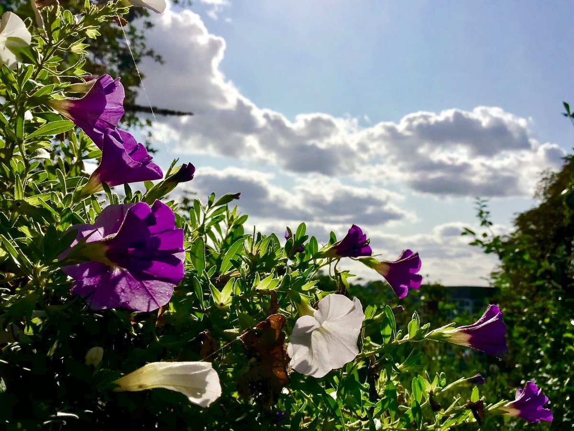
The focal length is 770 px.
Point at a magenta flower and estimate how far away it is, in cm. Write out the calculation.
Location: (127, 258)
Edges: (72, 285), (182, 230)
Apparent size = sqrt((182 - 72)^2 + (285 - 230)^2) = 123 px
Physical size: about 5.8 cm
Depth = focal length * physical size / apparent size = 770 * 5.8 / 123 = 36.3 cm
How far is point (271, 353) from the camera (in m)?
0.387
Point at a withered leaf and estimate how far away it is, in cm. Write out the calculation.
Location: (264, 361)
Edges: (260, 404), (271, 314)
Apparent size = sqrt((271 - 260)^2 + (404 - 314)^2) = 91 px
Physical size: about 4.6 cm
Depth = focal length * physical size / apparent size = 770 * 4.6 / 91 = 38.9 cm
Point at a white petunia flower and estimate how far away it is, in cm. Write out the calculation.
Location: (175, 380)
Edges: (115, 380), (220, 385)
Apparent size = sqrt((220 - 115)^2 + (385 - 380)^2) = 105 px
Physical size: about 4.8 cm
Depth = focal length * physical size / apparent size = 770 * 4.8 / 105 = 35.2 cm
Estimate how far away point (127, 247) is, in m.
0.347
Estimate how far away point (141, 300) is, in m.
0.366
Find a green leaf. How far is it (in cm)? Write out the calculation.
Location: (52, 129)
Edges: (26, 137), (72, 123)
Apparent size = sqrt((72 - 26)^2 + (137 - 123)^2) = 48 px
Physical size: about 2.7 cm
Depth = focal length * physical size / apparent size = 770 * 2.7 / 48 = 43.3 cm
